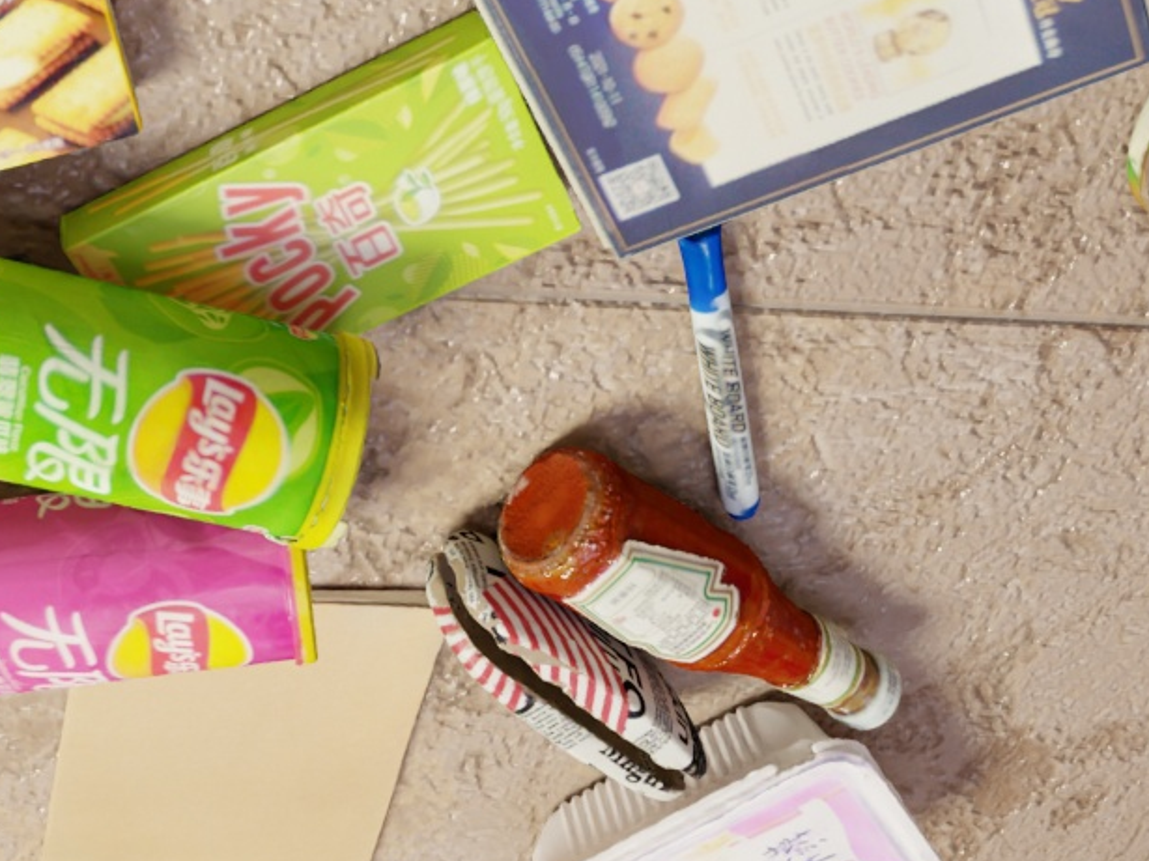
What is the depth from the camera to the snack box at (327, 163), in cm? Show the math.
Opposite edges: (78, 271), (505, 58)
Real span parallel to the image plane ≈ 16.1 cm
Apparent span = √((505 − 78)² + (271 − 58)²) = 477 px
Focal length ≈ 1710 px
Depth = focal length × real span / apparent span = 1710 × 16.1 / 477 = 57.7 cm
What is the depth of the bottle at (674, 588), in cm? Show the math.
Opposite edges: (511, 489), (897, 709)
Real span parallel to the image plane ≈ 17.9 cm
Apparent span = √((897 − 511)² + (709 − 489)²) = 444 px
Depth = focal length × real span / apparent span = 1710 × 17.9 / 444 = 68.9 cm
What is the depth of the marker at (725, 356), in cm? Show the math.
Opposite edges: (698, 233), (743, 520)
Real span parallel to the image plane ≈ 11.1 cm
Apparent span = √((743 − 698)² + (520 − 233)²) = 291 px
Depth = focal length × real span / apparent span = 1710 × 11.1 / 291 = 65.2 cm
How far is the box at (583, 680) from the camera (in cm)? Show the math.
Opposite edges: (431, 563), (703, 772)
Real span parallel to the image plane ≈ 13.9 cm
Apparent span = √((703 − 431)² + (772 − 563)²) = 343 px
Depth = focal length × real span / apparent span = 1710 × 13.9 / 343 = 69.3 cm
